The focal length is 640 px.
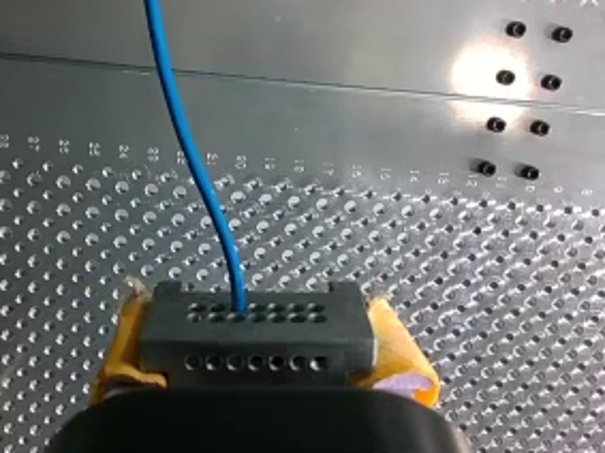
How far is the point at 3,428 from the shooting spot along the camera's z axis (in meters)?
0.483

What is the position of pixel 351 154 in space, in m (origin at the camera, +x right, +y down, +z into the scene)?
(0.033, -0.049, 0.442)

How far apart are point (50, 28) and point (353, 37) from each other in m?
0.193

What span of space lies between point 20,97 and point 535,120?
1.120ft

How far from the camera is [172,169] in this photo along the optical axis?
43.4 cm

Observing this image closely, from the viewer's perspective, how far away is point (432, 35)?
423 millimetres

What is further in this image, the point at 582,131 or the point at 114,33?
the point at 582,131

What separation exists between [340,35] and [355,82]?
31mm

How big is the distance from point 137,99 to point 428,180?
205mm

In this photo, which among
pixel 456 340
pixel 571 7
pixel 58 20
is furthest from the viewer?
pixel 456 340

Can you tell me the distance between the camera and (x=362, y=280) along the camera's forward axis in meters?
0.471

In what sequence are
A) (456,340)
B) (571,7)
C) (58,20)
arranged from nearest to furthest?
1. (58,20)
2. (571,7)
3. (456,340)

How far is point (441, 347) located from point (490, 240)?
8.9cm

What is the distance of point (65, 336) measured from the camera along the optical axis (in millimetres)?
467

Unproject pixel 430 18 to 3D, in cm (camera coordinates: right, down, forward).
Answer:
(8.1, -13.2, 42.0)

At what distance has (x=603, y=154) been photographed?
0.458 metres

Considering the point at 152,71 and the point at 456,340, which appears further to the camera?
the point at 456,340

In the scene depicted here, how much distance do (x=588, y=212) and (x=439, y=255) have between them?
10.6 cm

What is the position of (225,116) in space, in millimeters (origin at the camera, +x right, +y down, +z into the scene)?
(-51, -73, 426)

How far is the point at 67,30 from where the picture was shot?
1.315 feet

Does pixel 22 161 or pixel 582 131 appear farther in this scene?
pixel 582 131

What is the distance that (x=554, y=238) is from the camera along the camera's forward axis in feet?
1.554

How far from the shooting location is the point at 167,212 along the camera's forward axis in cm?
44.2
